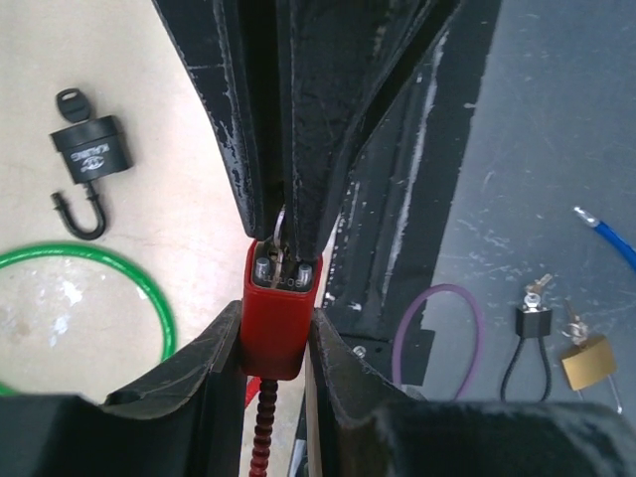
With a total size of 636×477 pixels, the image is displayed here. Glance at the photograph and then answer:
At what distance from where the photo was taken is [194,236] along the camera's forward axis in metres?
0.415

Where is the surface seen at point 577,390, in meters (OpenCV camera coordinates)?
(0.298, 0.174, 0.497)

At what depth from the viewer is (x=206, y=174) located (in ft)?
1.333

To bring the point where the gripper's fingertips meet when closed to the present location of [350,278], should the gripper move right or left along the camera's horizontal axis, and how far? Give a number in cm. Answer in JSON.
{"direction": "right", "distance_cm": 4.7}

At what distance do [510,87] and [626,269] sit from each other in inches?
9.77

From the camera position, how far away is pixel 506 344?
1.585 feet

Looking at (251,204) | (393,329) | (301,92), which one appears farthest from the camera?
(393,329)

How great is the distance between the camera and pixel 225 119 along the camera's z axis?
0.076m

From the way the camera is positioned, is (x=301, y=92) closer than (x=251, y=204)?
Yes

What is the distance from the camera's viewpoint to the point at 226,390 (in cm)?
9.7

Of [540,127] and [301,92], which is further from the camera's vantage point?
[540,127]

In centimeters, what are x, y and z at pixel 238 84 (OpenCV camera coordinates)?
(-1.3, -2.5, 6.8)

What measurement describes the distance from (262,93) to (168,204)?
360mm

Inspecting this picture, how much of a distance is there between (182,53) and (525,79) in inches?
17.59

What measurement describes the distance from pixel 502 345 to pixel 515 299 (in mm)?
54

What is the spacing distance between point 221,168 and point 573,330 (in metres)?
0.425

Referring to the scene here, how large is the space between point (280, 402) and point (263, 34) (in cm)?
45.2

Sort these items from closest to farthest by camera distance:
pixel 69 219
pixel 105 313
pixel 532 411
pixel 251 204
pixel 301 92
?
pixel 532 411 < pixel 301 92 < pixel 251 204 < pixel 69 219 < pixel 105 313

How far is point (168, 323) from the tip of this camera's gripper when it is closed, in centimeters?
31.0

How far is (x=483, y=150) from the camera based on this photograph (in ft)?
1.434

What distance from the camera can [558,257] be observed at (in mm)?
473

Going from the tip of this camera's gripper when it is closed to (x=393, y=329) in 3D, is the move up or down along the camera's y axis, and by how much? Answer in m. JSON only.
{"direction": "down", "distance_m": 0.072}

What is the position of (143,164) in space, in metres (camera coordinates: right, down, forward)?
(-0.165, -0.070, 0.395)

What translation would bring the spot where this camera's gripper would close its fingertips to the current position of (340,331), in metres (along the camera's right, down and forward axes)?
(0.037, 0.073, 0.307)

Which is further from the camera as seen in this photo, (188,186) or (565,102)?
(565,102)

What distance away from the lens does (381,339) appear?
1.513ft

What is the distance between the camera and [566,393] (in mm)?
504
